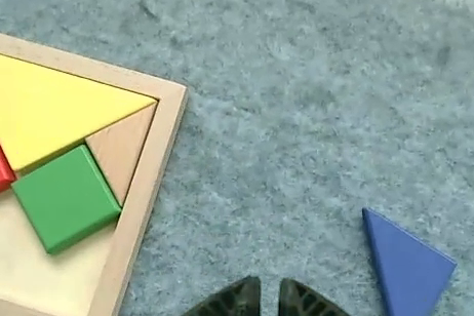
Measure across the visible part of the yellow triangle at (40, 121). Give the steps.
Actual span ≈ 4.5 cm
Edge pixels: (28, 165), (55, 70)
Span in pixels = sqrt((55 - 28)^2 + (165 - 70)^2) = 99 px
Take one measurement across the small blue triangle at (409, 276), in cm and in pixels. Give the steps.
Actual span ≈ 3.4 cm
Edge pixels: (380, 283), (455, 265)
Span in pixels = sqrt((455 - 380)^2 + (283 - 265)^2) = 77 px
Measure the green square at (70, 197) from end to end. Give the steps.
Actual span ≈ 3.5 cm
Edge pixels: (30, 220), (103, 179)
Span in pixels = sqrt((103 - 30)^2 + (220 - 179)^2) = 84 px
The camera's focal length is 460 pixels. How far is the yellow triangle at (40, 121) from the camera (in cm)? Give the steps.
Distance from the camera = focal length * actual span / span in pixels = 460 * 4.5 / 99 = 20.9 cm
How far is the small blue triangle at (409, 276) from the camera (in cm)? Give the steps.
Distance from the camera = focal length * actual span / span in pixels = 460 * 3.4 / 77 = 20.3 cm
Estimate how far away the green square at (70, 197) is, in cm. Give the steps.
Distance from the camera = focal length * actual span / span in pixels = 460 * 3.5 / 84 = 19.2 cm
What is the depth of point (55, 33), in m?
0.222
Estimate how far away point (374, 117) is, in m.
0.221
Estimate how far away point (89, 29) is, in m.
0.223
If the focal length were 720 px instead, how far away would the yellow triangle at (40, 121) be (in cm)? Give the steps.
Distance from the camera = focal length * actual span / span in pixels = 720 * 4.5 / 99 = 32.7 cm
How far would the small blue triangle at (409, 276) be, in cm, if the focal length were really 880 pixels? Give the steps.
Distance from the camera = focal length * actual span / span in pixels = 880 * 3.4 / 77 = 38.9 cm
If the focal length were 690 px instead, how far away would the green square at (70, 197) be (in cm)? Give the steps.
Distance from the camera = focal length * actual span / span in pixels = 690 * 3.5 / 84 = 28.8 cm
